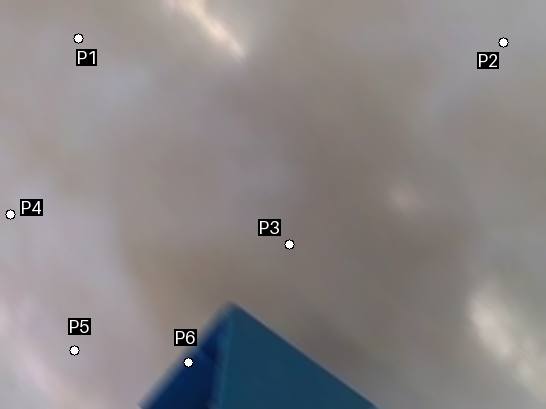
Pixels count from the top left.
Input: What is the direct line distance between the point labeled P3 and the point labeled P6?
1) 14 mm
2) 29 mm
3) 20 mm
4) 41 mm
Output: 4
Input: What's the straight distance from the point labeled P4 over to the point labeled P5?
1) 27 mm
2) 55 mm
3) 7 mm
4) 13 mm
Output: 1
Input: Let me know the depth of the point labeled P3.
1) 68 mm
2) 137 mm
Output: 2
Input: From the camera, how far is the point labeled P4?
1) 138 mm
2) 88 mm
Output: 1
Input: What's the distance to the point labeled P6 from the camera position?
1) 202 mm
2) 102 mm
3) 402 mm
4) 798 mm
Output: 2
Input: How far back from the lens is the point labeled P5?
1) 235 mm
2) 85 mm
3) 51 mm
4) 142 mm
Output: 4
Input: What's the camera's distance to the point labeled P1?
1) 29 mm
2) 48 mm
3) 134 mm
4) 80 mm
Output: 3
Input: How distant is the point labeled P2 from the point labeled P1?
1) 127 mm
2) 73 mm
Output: 2
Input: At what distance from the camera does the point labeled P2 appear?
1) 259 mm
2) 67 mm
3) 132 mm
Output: 3
